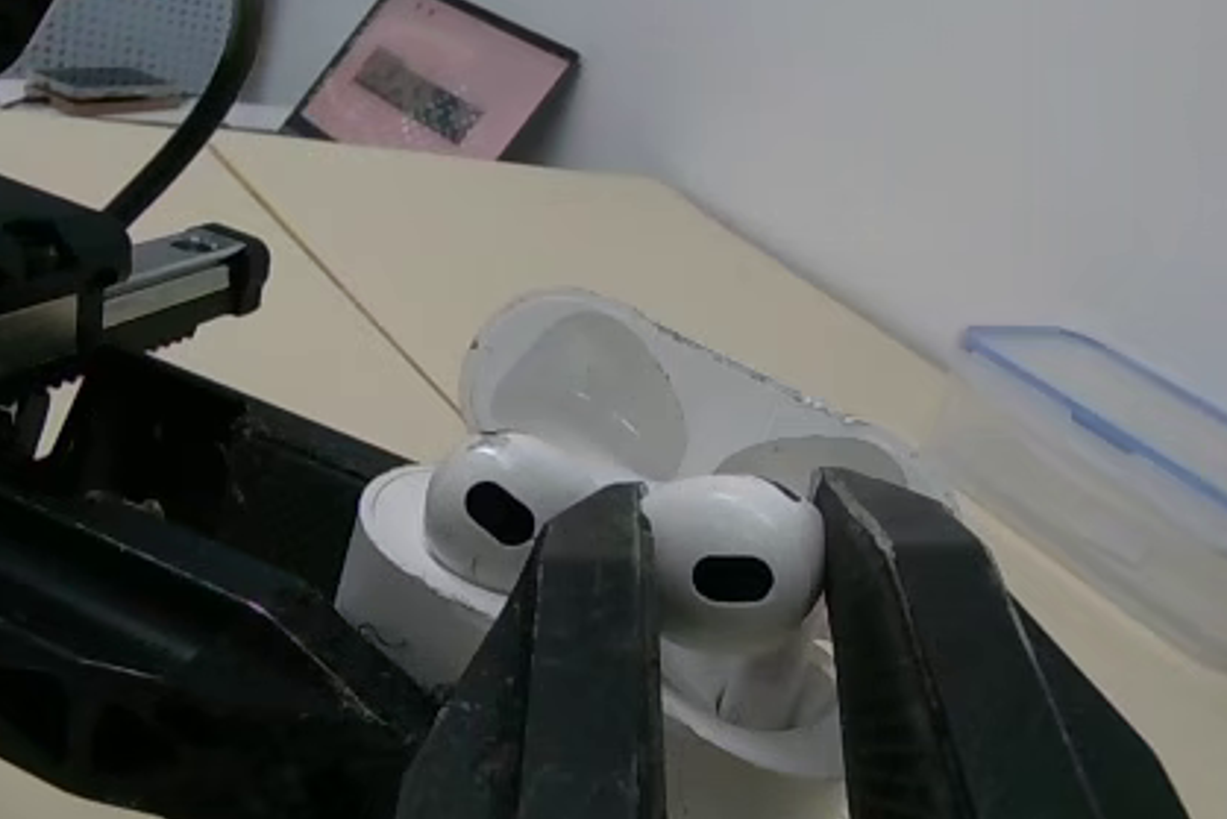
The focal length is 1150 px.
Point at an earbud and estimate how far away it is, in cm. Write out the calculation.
Pixel: (503, 485)
Endpoints: (438, 562), (559, 450)
Size in pixels = sqrt((559 - 438)^2 + (562 - 450)^2) = 165 px
Actual size ≈ 1.5 cm
Distance = focal length * actual size / size in pixels = 1150 * 1.5 / 165 = 10.5 cm
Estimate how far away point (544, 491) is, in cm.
10.5
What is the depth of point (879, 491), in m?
0.097
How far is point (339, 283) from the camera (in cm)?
55.9
